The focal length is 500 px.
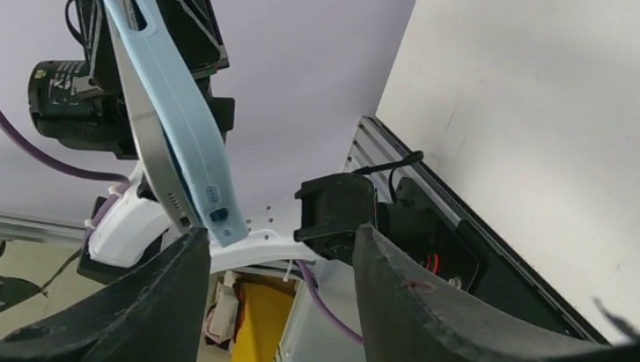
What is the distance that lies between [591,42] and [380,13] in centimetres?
39.3

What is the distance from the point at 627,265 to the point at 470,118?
23.6 centimetres

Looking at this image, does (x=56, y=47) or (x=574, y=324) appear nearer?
(x=574, y=324)

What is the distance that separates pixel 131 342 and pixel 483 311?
0.185ft

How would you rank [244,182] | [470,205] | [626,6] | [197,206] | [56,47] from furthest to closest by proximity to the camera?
[244,182], [56,47], [470,205], [626,6], [197,206]

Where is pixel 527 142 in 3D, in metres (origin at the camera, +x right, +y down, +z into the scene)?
(0.177, -0.033, 0.439)

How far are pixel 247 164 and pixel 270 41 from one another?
0.666 ft

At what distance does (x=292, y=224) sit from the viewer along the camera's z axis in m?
0.504

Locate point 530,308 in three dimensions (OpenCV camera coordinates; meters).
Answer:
(0.163, 0.099, 0.399)

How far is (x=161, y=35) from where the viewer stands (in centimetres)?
12.9

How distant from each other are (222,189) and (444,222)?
424 millimetres

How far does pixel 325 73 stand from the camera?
2.514ft

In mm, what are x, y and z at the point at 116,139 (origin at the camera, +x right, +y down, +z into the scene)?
(-147, -30, 351)

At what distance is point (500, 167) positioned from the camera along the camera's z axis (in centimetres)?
46.5

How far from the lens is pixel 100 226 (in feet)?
1.610

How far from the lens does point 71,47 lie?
2.226ft

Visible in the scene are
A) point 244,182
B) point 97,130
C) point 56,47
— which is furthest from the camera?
point 244,182

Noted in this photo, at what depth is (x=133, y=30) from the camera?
5.03 inches

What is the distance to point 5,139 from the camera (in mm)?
713

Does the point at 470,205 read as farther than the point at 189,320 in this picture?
Yes

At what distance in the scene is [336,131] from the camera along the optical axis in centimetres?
81.5

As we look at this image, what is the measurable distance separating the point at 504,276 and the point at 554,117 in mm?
138

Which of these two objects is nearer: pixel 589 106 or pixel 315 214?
pixel 589 106
